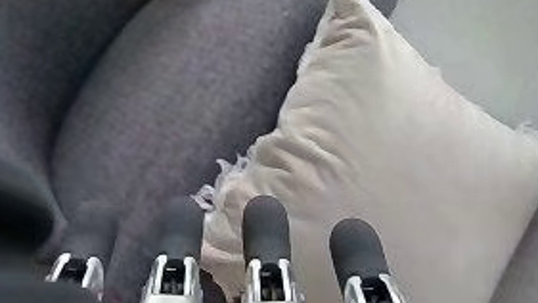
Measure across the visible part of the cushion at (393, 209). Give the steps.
Physical size ≈ 33.5 cm
Endpoints: (273, 131), (498, 278)
Apparent size = √((498 - 273)² + (278 - 131)²) = 269 px
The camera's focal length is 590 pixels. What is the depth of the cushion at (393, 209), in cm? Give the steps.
Depth = focal length × physical size / apparent size = 590 × 33.5 / 269 = 73.5 cm
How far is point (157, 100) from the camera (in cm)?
90.2
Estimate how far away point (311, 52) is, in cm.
77.8
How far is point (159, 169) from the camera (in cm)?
79.8
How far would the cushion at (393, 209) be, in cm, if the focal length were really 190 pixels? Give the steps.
Depth = focal length × physical size / apparent size = 190 × 33.5 / 269 = 23.7 cm
